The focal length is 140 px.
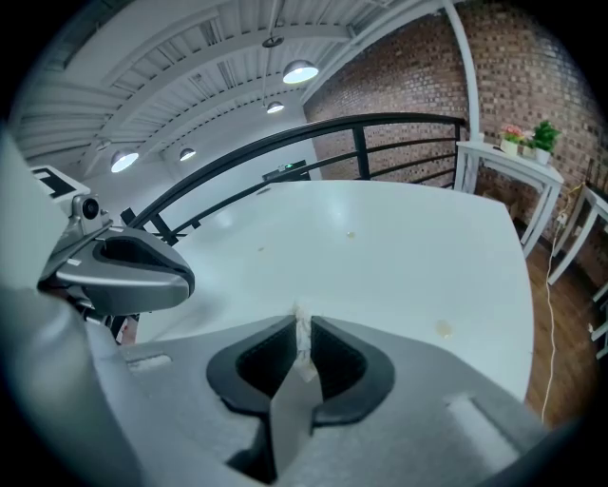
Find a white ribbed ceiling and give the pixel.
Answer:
[189,68]

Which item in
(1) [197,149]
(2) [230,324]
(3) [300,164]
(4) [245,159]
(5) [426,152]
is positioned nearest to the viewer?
(2) [230,324]

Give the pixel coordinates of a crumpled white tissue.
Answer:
[302, 351]

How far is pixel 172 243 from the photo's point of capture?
30.19 inches

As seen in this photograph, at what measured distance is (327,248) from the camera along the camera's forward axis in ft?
0.605

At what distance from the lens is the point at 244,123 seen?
3902 mm

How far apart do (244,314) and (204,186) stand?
606.3cm

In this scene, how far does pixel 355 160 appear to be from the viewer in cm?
334.5

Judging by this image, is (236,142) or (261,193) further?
(236,142)

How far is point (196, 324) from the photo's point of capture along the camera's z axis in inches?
5.68

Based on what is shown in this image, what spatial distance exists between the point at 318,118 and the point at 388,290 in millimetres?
5580

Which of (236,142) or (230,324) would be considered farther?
(236,142)

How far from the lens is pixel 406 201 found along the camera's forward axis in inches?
8.55

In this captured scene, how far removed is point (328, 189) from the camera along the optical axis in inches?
14.13

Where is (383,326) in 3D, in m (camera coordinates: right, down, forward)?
(0.060, 0.064, 0.095)

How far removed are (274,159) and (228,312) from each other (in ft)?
19.826

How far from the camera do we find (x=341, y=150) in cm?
368.2

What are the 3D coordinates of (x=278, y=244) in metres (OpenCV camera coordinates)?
(-0.044, 0.002, 0.227)

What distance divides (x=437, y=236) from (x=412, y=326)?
0.395 ft
